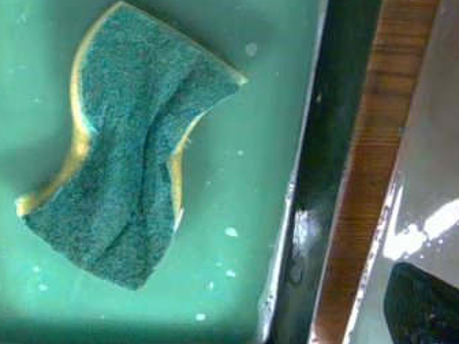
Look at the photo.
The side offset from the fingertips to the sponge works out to 0.022 meters to the left.
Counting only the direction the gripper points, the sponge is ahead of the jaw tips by 0.109 meters.
